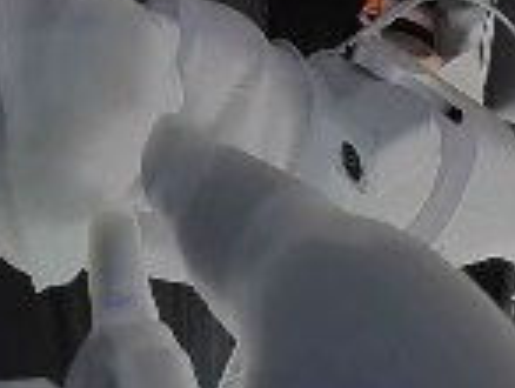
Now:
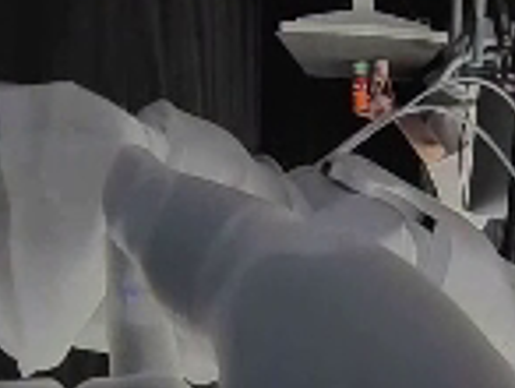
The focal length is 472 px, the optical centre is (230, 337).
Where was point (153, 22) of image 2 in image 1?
out of view
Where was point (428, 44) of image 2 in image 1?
out of view
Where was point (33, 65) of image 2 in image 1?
out of view
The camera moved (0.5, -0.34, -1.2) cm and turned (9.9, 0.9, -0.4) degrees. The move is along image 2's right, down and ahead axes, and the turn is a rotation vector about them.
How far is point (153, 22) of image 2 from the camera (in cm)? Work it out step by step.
In image 1: out of view, so can't triangulate
Depth ~ 136.0 cm
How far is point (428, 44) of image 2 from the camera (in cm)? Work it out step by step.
In image 1: out of view, so can't triangulate
Depth ~ 147.0 cm
